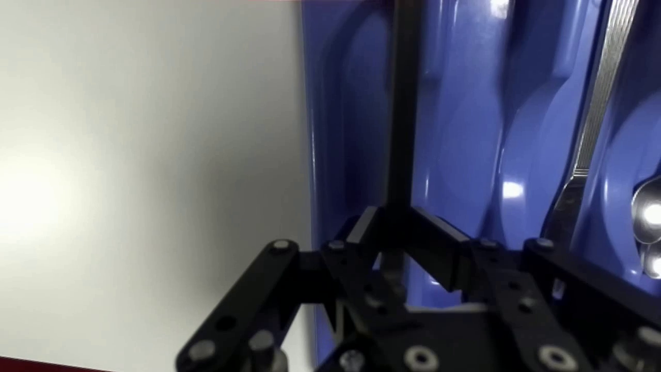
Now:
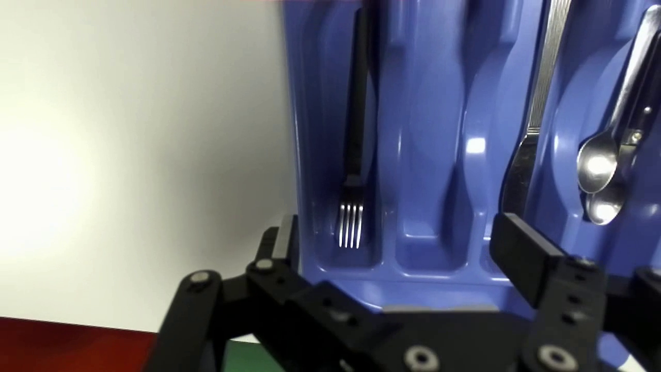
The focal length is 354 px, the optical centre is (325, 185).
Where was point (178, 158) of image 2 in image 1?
[181, 191]
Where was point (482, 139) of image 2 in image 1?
[521, 181]
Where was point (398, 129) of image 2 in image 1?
[427, 167]
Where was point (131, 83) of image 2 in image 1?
[133, 111]
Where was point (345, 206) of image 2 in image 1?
hidden
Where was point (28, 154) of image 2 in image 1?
[21, 183]
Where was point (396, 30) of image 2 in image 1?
[432, 61]
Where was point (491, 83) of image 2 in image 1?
[535, 120]
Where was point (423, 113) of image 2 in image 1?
[455, 149]
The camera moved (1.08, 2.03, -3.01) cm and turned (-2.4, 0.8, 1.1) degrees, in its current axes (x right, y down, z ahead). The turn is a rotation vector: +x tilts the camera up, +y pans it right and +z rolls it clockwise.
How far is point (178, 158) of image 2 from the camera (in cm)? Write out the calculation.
Same point in image 1: (181, 191)
Lens distortion: small
With the camera's turn undone = (181, 191) rotated by (2.4, -0.8, -1.1) degrees = (175, 179)
Shift in y = 179 - 158 = 21 px
Pixels from centre = 179 - 185 = -6 px
Depth = (focal length * move down - pixels from centre * move ahead) / shift = (354 * 2.03 - (-6) * (-3.01)) / 21 = (718.62 - 18.06) / 21 = 700.56 / 21 = 33.4 cm
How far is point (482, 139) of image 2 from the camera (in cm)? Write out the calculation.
Same point in image 1: (521, 181)
Lens distortion: small
With the camera's turn undone = (521, 181) rotated by (2.4, -0.8, -1.1) degrees = (515, 163)
Shift in x = 515 - 482 = 33 px
Pixels from centre = 515 - 325 = 190 px
Depth = (focal length * move right - pixels from centre * move ahead) / shift = (354 * 1.08 - 190 * (-3.01)) / 33 = (382.32 - (-571.9)) / 33 = 954.22 / 33 = 28.9 cm
